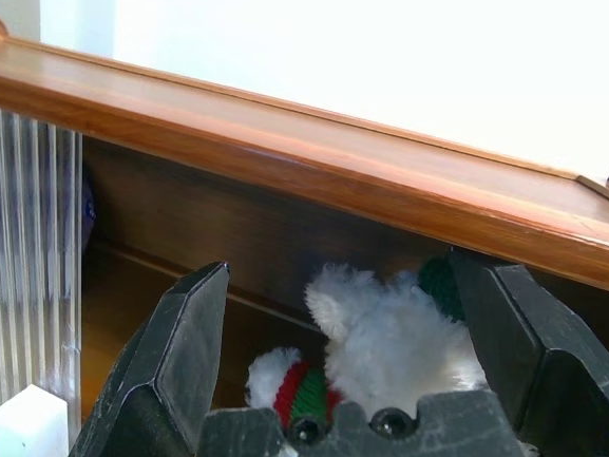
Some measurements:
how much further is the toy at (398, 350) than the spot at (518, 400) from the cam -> roughly 7.0 centimeters
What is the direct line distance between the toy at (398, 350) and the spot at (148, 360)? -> roughly 9.9 centimeters
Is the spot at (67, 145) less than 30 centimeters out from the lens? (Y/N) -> Y
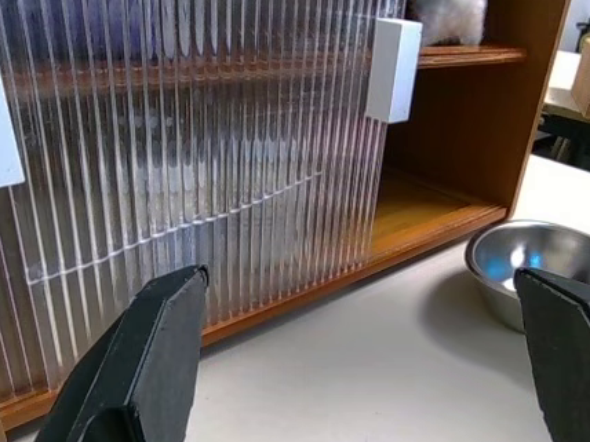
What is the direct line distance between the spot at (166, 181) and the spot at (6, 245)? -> roughly 7.6 centimeters
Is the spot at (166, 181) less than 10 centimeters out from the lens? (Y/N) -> N
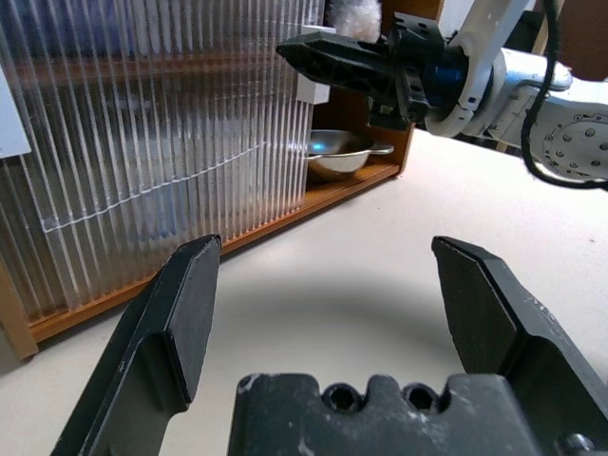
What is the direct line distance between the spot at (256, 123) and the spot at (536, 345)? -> roughly 27.1 centimeters
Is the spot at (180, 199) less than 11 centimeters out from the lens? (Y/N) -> N
